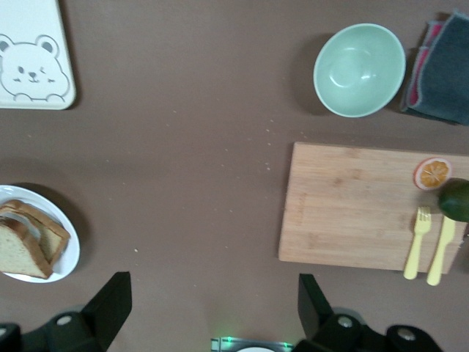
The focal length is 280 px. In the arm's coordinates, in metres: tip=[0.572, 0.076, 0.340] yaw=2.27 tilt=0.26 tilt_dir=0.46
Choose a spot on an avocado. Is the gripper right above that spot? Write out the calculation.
Avocado: at (453, 198)
Spot straight below the gripper: (240, 140)
Offset right in the picture ≈ 0.336 m
Offset up in the picture ≈ -0.079 m
Picture right, in the arm's axes = (cos(yaw), sin(yaw)) = (cos(2.27), sin(2.27)) = (-0.644, 0.765)
Picture up, in the arm's axes = (-sin(yaw), cos(yaw)) = (-0.765, -0.644)
Move = offset right × picture right + offset up × picture up = 0.336 × (-0.644, 0.765) + (-0.079) × (-0.765, -0.644) = (-0.156, 0.308) m
New position = tip + move = (0.572, 0.076) + (-0.156, 0.308) = (0.416, 0.384) m
Distance to move = √((-0.156)² + 0.308²) = 0.345 m
Lined up (within 0.02 m)? 0.345 ≥ 0.02, so no
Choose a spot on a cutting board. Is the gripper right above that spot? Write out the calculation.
Cutting board: at (354, 198)
Spot straight below the gripper: (240, 140)
Offset right in the picture ≈ 0.200 m
Offset up in the picture ≈ -0.100 m
Picture right, in the arm's axes = (cos(yaw), sin(yaw)) = (cos(2.27), sin(2.27)) = (-0.644, 0.765)
Picture up, in the arm's axes = (-sin(yaw), cos(yaw)) = (-0.765, -0.644)
Move = offset right × picture right + offset up × picture up = 0.200 × (-0.644, 0.765) + (-0.100) × (-0.765, -0.644) = (-0.052, 0.217) m
New position = tip + move = (0.572, 0.076) + (-0.052, 0.217) = (0.520, 0.293) m
Distance to move = √((-0.052)² + 0.217²) = 0.223 m
Lined up (within 0.02 m)? 0.223 ≥ 0.02, so no
